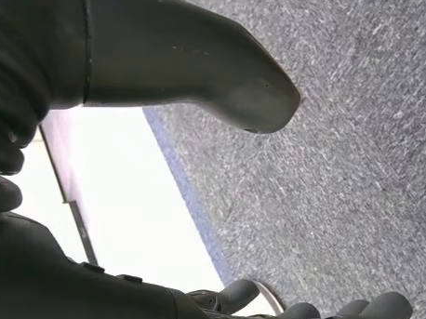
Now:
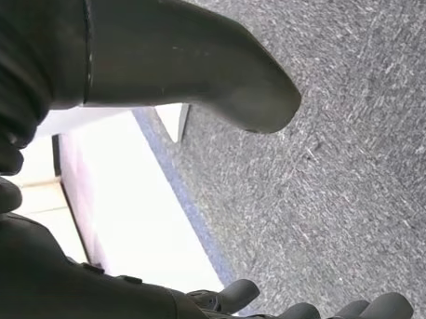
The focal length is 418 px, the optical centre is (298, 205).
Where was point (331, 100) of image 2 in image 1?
[317, 56]
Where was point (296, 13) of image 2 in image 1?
out of view
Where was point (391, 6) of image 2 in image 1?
out of view
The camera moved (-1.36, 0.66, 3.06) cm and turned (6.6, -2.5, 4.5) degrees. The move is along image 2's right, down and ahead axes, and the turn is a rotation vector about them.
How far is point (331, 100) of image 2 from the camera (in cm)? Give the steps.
In image 1: (317, 56)
Lens distortion: small
Without the rotation = (317, 56) rotated by (-6.6, 2.5, -4.5) degrees = (325, 106)
Parallax in x = 325 - 331 = -6 px, too small to triangulate
Depth ≈ 105.7 cm
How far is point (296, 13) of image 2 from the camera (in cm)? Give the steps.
In image 1: out of view, so can't triangulate
Depth ≈ 110.6 cm
